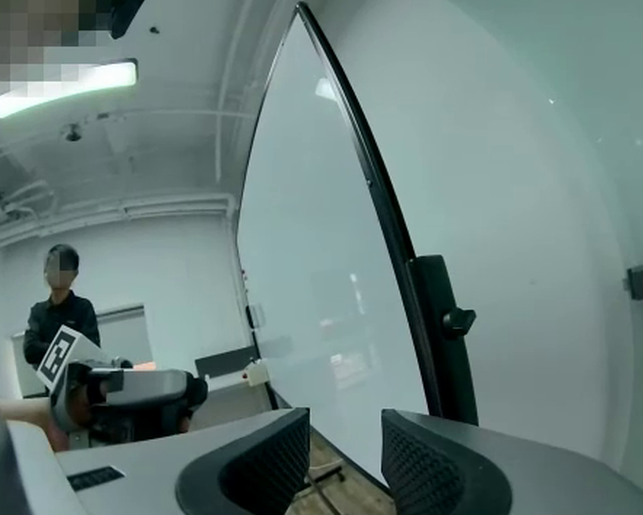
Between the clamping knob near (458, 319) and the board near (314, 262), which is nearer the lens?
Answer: clamping knob
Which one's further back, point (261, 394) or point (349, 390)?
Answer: point (261, 394)
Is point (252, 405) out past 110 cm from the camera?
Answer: yes
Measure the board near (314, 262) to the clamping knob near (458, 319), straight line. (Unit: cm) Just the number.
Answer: 24.8
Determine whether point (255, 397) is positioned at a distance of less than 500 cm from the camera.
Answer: yes
